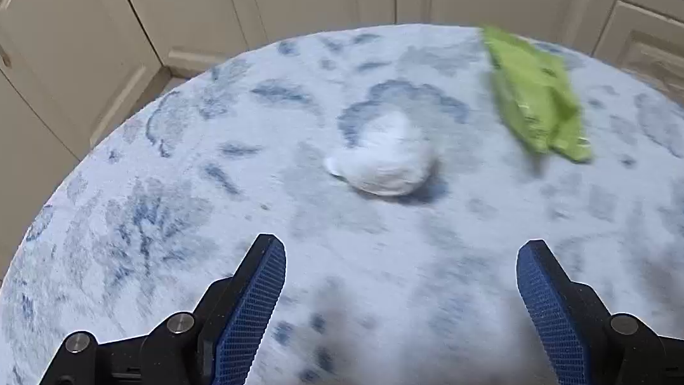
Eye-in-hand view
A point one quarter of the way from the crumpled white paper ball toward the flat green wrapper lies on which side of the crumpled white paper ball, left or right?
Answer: Right.
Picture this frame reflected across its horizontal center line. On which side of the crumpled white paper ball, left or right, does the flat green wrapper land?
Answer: Right.
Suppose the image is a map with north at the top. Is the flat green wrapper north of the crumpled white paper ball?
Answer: Yes.
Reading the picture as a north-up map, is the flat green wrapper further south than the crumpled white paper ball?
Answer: No.
